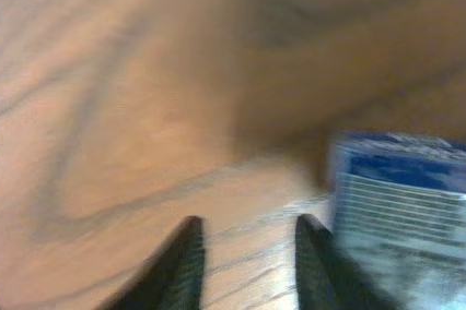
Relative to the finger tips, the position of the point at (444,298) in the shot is lower.
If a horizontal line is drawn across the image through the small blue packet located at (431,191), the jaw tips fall below it.
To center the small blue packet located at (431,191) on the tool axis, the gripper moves 0.040 m right and 0.025 m up.
